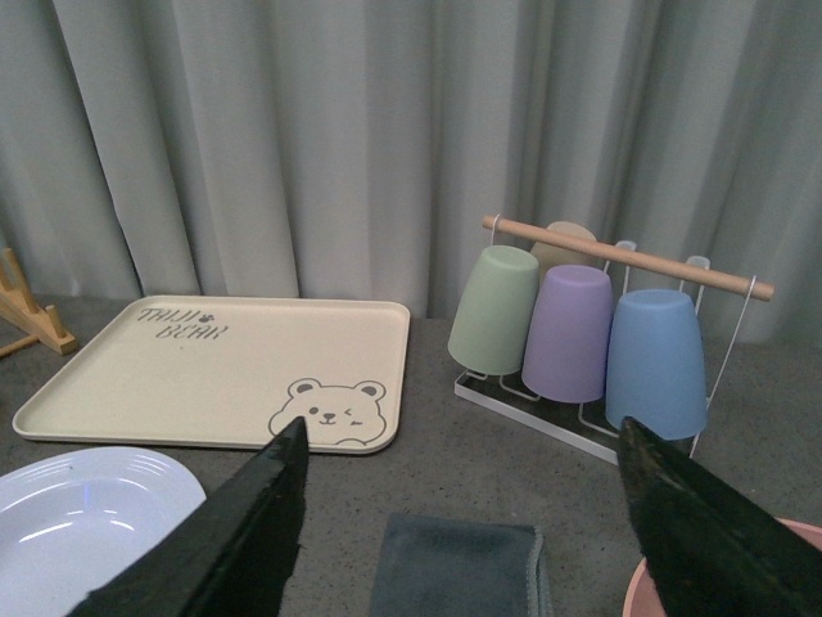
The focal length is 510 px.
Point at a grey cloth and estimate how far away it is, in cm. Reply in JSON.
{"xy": [455, 568], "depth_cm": 36.5}
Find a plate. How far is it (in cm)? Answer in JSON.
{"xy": [84, 513], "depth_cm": 41.0}
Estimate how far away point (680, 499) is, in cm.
7.9
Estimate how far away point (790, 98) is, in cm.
55.1
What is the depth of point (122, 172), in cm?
60.1
